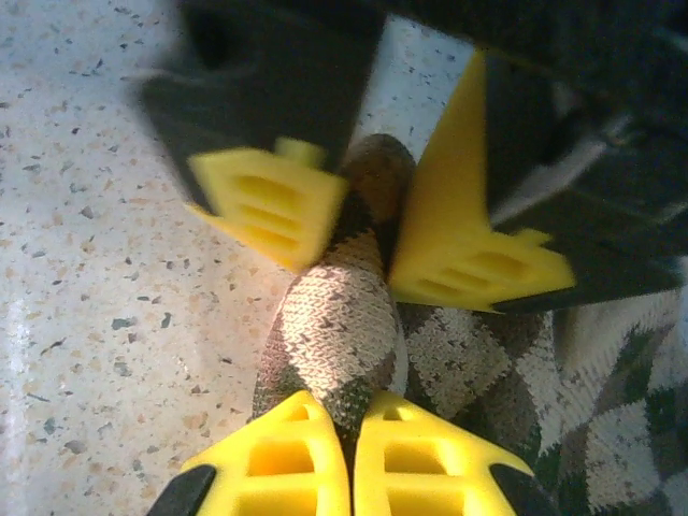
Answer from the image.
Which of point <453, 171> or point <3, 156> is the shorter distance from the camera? point <453, 171>
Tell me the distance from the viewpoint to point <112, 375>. 10.3 centimeters
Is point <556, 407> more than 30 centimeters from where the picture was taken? no
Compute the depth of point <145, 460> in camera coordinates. 9.9 centimeters
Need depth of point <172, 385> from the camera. 10.5 centimeters
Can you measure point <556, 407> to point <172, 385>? 10.2 centimeters
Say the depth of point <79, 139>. 11.8 centimeters
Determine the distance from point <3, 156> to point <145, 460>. 8.8 centimeters
